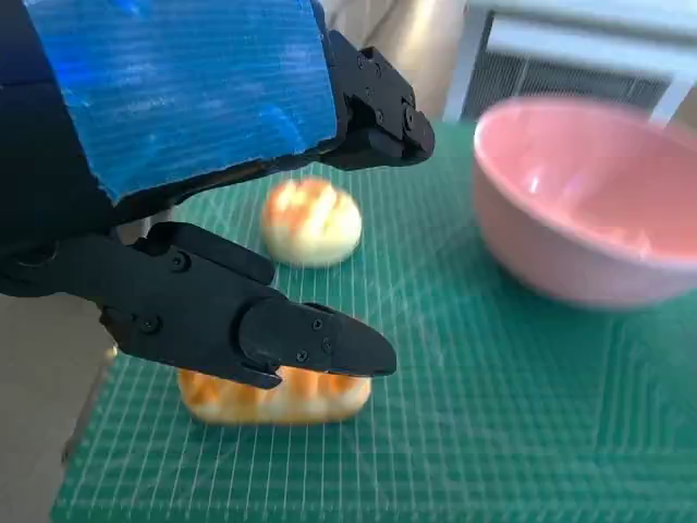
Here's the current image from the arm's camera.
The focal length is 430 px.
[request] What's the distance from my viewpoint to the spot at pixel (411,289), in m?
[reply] roughly 0.326 m
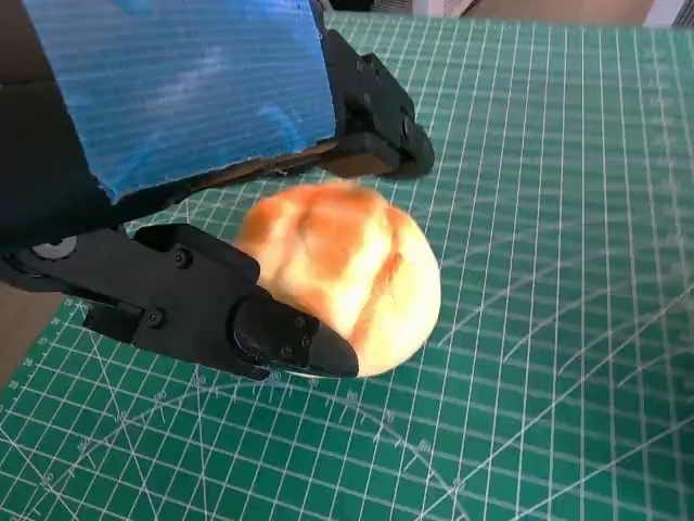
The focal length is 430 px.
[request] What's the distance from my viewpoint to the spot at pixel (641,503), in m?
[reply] roughly 0.131 m
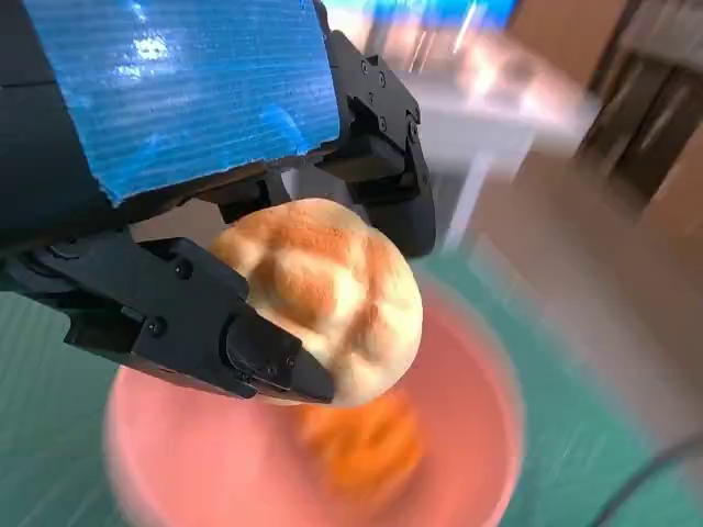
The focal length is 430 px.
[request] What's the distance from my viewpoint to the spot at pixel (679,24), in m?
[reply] roughly 2.301 m
